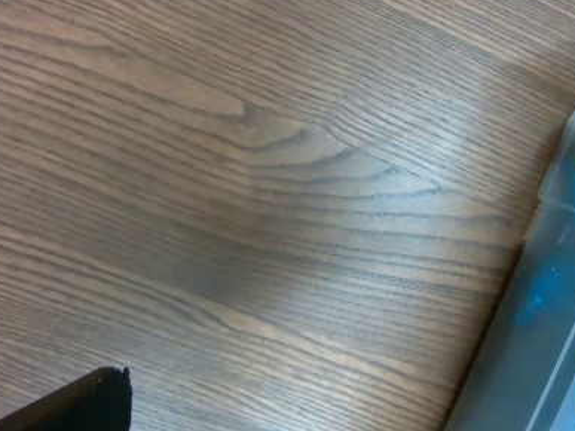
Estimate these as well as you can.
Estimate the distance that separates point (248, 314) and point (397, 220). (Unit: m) Best guess: 0.112 m.
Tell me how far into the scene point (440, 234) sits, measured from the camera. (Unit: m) Maybe 0.305 m.
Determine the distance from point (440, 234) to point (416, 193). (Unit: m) 0.031 m or so.
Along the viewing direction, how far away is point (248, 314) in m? 0.314 m.
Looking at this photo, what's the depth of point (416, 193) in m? 0.302 m or so.
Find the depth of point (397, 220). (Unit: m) Looks like 0.305 m.
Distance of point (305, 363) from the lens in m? Roughly 0.318 m.
